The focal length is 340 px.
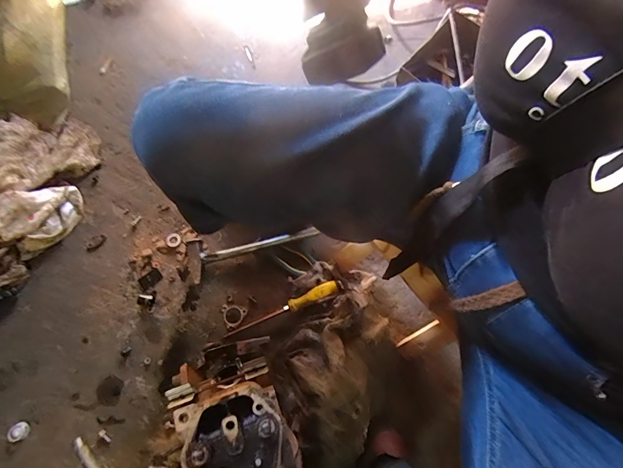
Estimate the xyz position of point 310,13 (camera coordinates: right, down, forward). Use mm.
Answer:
(-1, -312, 487)

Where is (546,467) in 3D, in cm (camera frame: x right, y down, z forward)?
(20.1, 20.0, 29.5)

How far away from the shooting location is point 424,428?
681 mm

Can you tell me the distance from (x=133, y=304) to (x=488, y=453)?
2.155ft

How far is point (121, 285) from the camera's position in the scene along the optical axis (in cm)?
71.0

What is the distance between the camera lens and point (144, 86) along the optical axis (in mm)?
826

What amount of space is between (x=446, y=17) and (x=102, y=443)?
1088 millimetres

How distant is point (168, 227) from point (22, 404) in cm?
42.9

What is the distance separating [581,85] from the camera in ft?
0.546

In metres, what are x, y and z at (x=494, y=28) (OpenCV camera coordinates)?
(0.110, -0.124, 0.207)

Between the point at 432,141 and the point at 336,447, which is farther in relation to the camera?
the point at 336,447

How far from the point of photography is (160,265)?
72.1 cm

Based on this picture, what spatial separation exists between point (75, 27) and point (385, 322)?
985mm

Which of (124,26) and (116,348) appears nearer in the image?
(116,348)

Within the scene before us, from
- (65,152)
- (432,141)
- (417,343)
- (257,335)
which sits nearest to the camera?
(432,141)

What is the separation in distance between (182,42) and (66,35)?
260mm

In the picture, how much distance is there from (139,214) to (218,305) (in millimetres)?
269

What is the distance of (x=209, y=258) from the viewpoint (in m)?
0.711

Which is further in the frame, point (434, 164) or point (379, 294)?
point (379, 294)

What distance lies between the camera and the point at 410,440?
2.200 feet

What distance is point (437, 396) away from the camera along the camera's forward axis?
27.66 inches

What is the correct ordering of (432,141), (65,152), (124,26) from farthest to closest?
1. (124,26)
2. (65,152)
3. (432,141)

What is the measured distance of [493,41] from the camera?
207 mm
